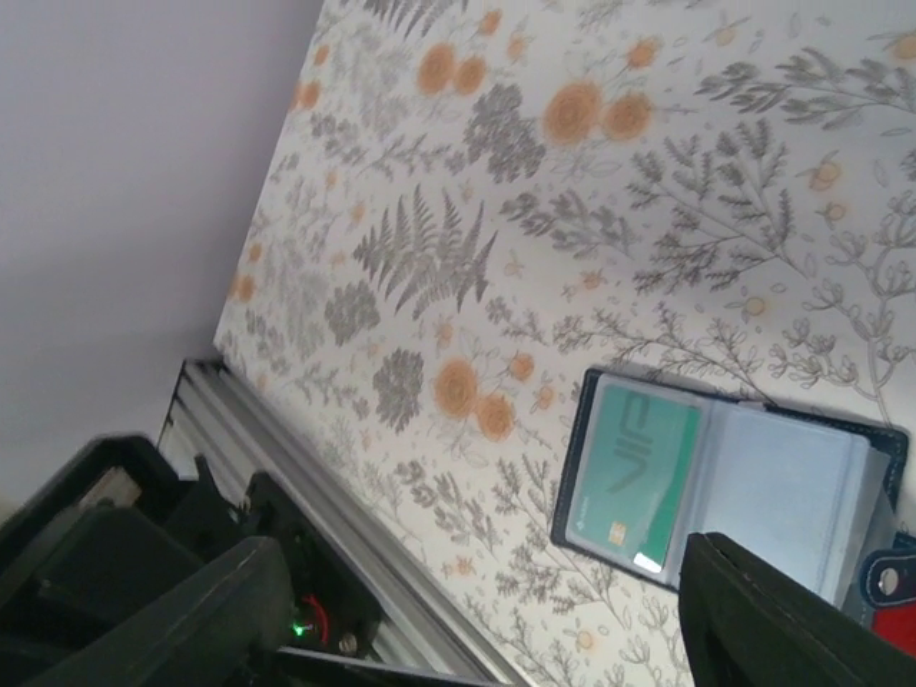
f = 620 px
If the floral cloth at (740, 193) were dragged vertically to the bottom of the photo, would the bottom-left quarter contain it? No
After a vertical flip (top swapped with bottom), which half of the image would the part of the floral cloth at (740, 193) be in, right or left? Right
